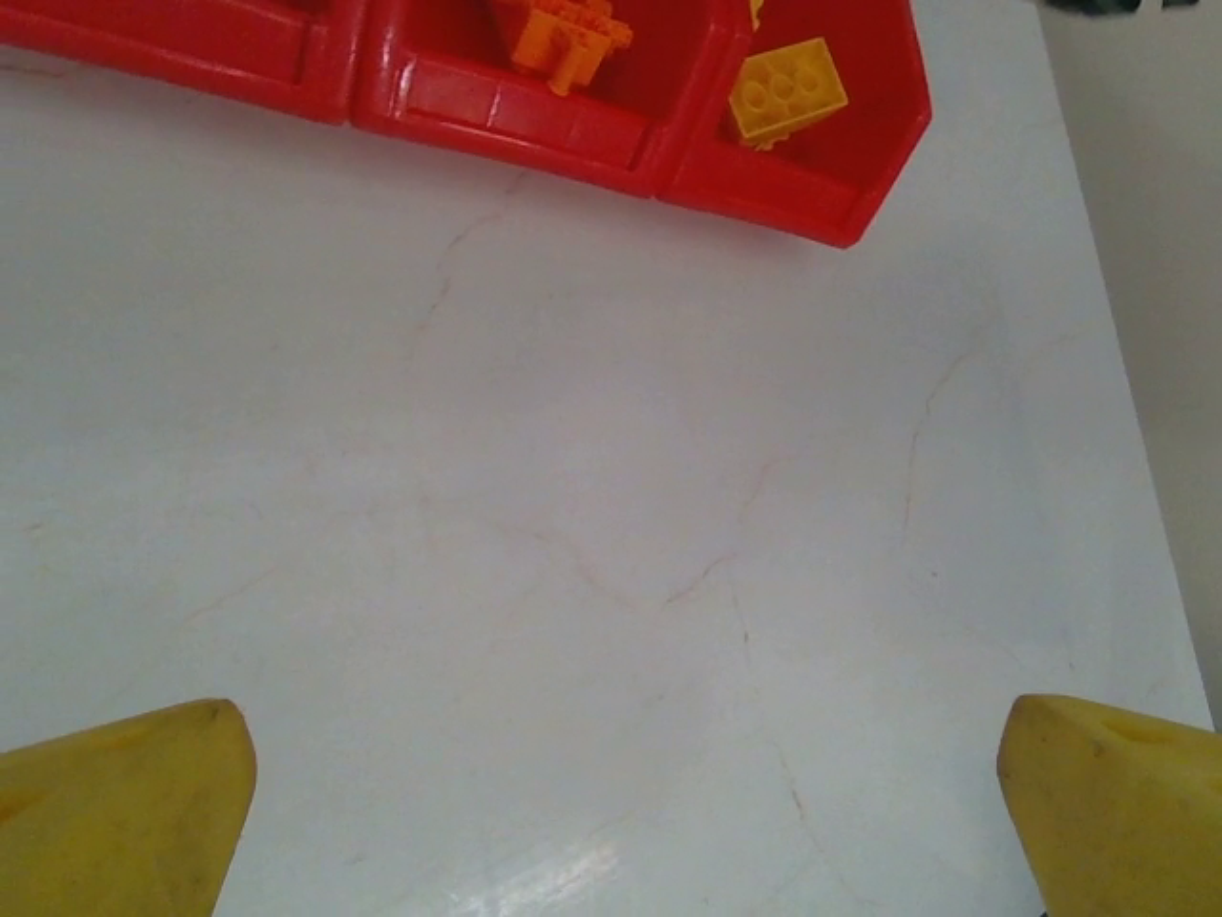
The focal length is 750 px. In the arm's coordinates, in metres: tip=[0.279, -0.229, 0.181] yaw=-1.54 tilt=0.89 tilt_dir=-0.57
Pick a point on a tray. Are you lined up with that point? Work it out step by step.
Tray: at (499, 106)
Spot straight below the gripper: (313, 684)
Error right in the picture ≈ 0.033 m
Error up in the picture ≈ 0.186 m
Picture right, in the arm's axes = (cos(yaw), sin(yaw)) = (cos(-1.54), sin(-1.54)) = (0.031, -1.000)
Picture up, in the arm's axes = (-sin(yaw), cos(yaw)) = (1.000, 0.031)
Move = error right * picture right + error up * picture up = 0.033 * (0.031, -1.000) + 0.186 * (1.000, 0.031) = (0.187, -0.027) m
Target = tip + move = (0.279, -0.229) + (0.187, -0.027) = (0.466, -0.256) m
Distance to move = sqrt(0.187^2 + (-0.027)^2) = 0.189 m
Lined up (within 0.02 m)? 0.189 >= 0.02, so no
